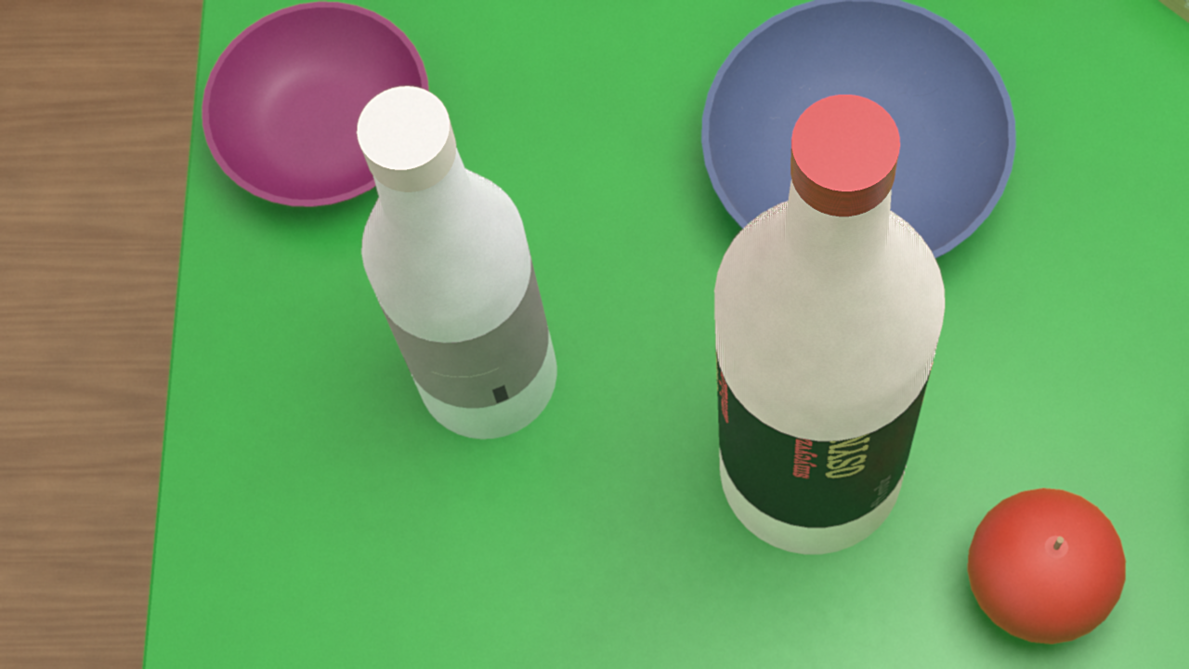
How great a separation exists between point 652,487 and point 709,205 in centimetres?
13.1

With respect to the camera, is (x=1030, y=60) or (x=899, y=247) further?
(x=1030, y=60)

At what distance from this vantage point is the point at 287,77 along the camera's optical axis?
0.918 meters

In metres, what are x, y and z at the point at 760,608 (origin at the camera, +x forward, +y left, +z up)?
(0.821, -0.068, -0.111)

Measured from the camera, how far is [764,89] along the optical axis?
89.2 cm

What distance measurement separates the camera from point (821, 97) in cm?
89.8

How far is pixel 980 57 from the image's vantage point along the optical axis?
34.13 inches

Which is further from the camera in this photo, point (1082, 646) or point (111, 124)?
point (111, 124)

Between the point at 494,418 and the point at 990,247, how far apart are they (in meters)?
0.228

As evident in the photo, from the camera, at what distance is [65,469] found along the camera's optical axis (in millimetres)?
1795

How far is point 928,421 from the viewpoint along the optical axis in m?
0.844

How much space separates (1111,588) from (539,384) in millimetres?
241

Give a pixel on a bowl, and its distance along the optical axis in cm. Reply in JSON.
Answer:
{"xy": [304, 99], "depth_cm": 91.5}

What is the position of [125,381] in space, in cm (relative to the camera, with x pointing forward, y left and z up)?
(182.1, 42.3, -4.2)

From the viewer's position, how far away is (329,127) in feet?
2.983

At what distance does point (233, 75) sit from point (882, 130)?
42.5 centimetres

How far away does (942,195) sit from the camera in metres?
0.874

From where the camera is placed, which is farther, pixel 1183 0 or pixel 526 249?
pixel 1183 0
